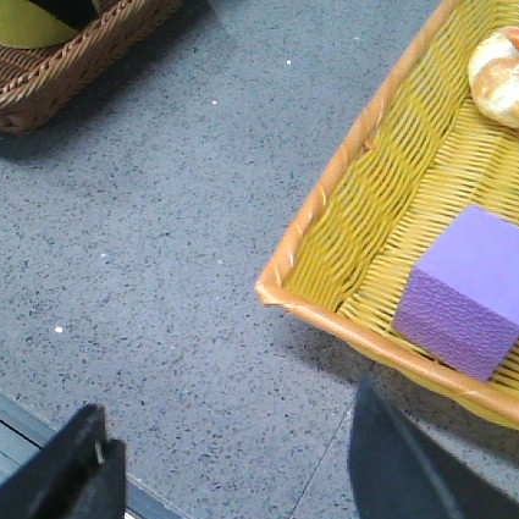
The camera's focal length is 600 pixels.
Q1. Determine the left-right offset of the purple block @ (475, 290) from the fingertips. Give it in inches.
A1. right 4.8 inches

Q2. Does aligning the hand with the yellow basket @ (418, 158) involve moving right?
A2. yes

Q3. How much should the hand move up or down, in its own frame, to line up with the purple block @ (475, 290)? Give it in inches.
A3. down 1.6 inches

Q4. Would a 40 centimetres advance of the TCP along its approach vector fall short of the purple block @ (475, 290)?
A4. no

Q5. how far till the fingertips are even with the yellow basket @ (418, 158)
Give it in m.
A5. 0.335 metres

